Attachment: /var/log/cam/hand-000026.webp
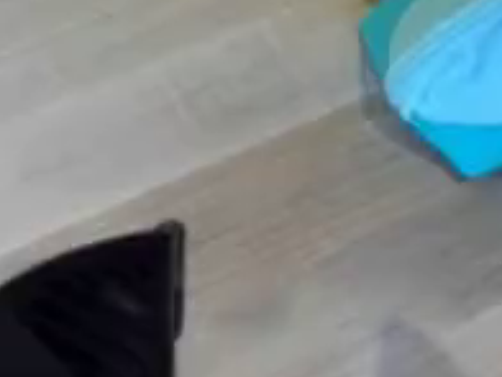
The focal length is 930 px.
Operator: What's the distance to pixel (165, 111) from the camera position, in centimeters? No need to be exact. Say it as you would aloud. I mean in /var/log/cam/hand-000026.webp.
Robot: thirty-four centimetres
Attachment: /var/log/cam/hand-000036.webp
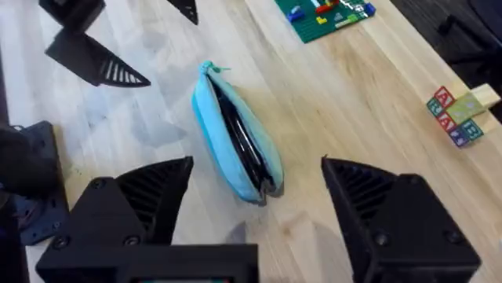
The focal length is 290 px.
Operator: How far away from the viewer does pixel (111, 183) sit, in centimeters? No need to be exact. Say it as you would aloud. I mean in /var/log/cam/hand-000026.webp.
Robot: thirty-three centimetres
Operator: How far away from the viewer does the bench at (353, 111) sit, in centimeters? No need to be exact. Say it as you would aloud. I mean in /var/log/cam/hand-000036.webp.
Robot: forty-nine centimetres
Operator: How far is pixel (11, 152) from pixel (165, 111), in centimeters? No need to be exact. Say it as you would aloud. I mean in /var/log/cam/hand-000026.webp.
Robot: six centimetres
